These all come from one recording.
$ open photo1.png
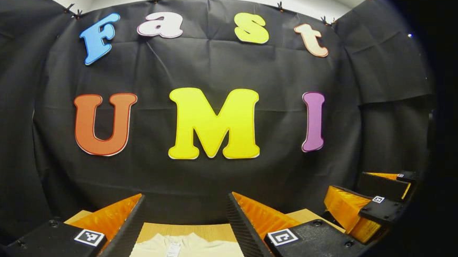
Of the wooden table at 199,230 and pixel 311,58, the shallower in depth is the wooden table at 199,230.
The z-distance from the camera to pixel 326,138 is 68.9 cm.
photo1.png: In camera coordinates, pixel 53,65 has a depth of 41.5 cm.
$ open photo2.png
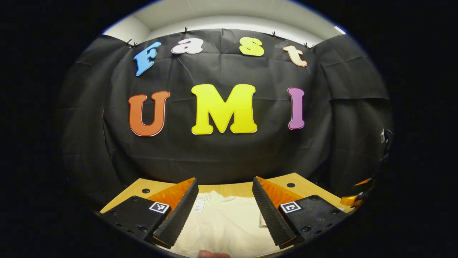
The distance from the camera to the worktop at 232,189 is 50.9 cm.
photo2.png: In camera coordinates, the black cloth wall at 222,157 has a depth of 57.4 cm.
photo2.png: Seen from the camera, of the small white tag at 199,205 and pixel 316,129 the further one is pixel 316,129.
